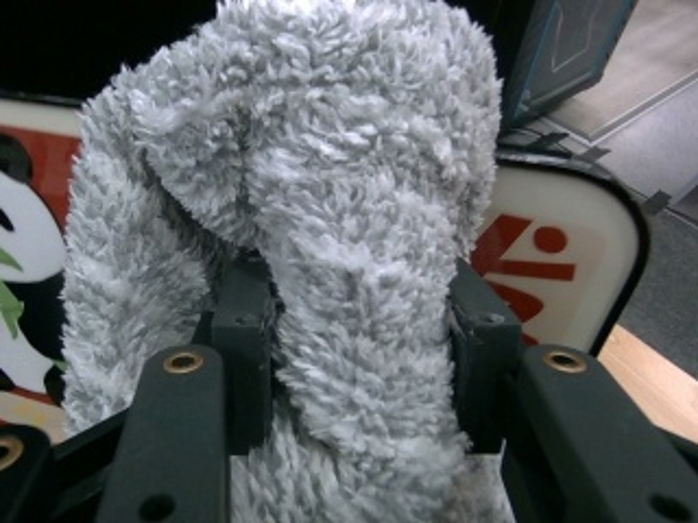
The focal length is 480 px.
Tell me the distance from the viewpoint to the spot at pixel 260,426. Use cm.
7.9 cm
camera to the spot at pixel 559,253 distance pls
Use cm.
13.4 cm
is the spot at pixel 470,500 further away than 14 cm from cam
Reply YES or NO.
NO
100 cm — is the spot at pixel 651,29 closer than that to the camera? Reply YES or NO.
NO
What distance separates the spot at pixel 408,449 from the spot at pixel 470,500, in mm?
15 mm
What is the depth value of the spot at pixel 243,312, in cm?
7.9 cm
